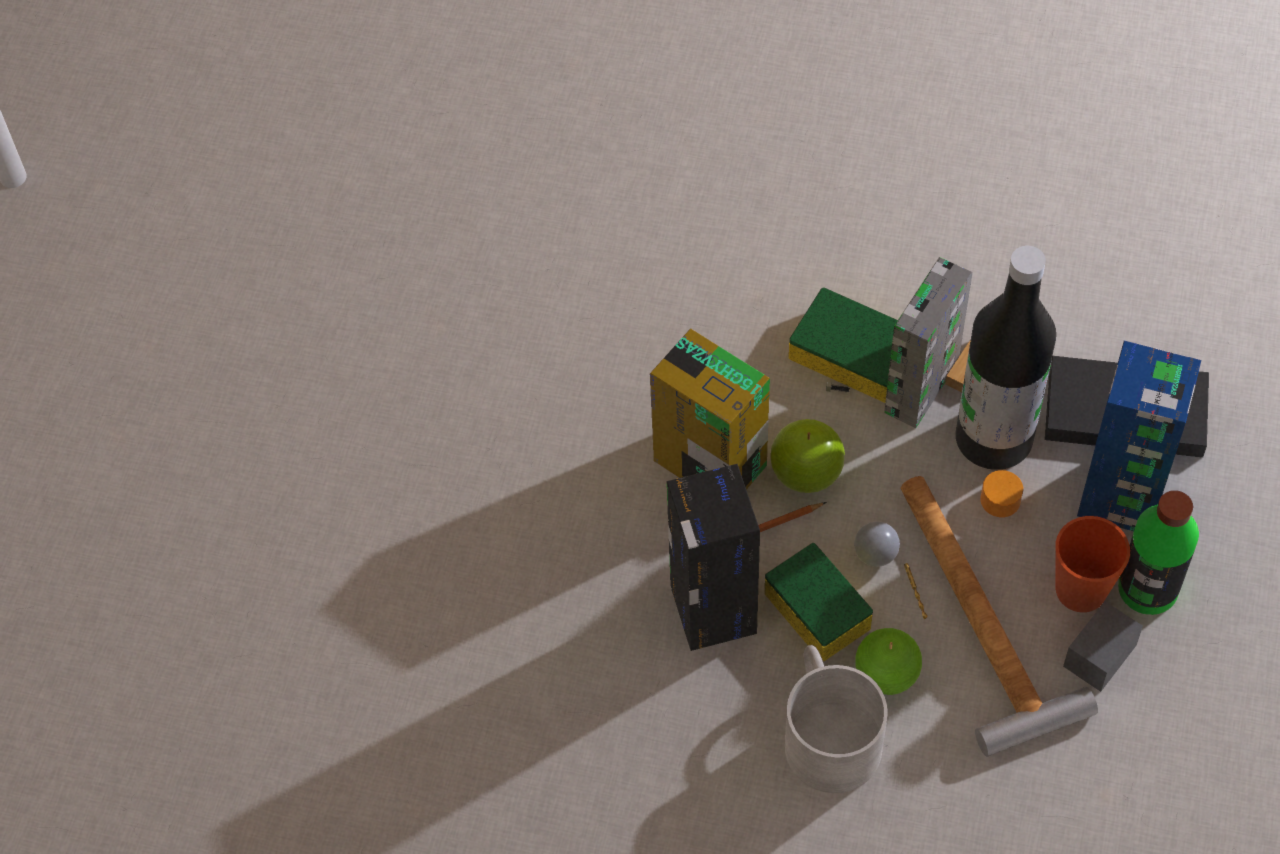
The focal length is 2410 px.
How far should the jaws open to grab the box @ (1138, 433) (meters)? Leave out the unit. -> 0.07
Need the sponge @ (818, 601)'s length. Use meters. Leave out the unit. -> 0.10
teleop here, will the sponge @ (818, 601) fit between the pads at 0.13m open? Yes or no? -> yes
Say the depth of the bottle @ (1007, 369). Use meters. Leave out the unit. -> 2.18
